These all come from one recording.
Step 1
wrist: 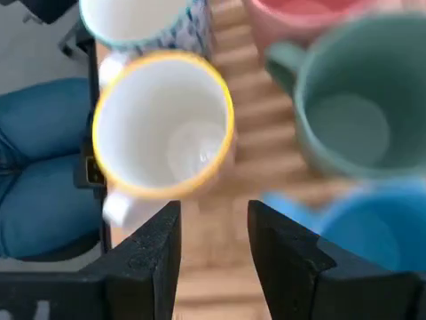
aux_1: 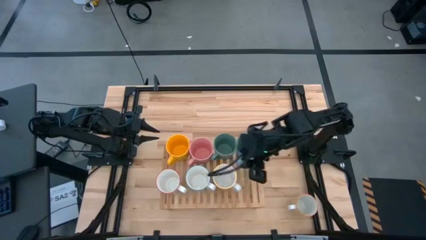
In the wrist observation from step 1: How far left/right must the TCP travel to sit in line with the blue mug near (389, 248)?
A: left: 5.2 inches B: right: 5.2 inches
B
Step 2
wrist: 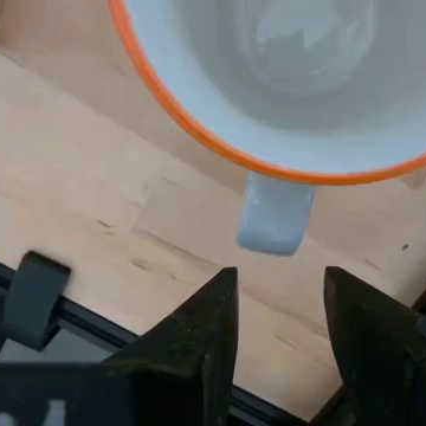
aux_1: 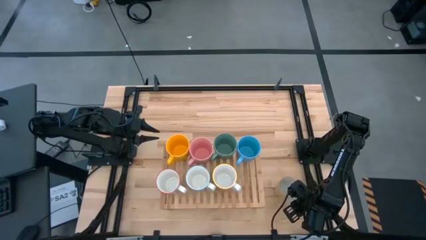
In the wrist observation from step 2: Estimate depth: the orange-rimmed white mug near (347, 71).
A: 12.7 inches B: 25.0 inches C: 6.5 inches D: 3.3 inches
C
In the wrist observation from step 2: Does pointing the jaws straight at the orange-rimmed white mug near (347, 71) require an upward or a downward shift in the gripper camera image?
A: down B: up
B
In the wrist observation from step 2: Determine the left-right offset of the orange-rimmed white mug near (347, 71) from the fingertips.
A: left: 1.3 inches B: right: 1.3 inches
B
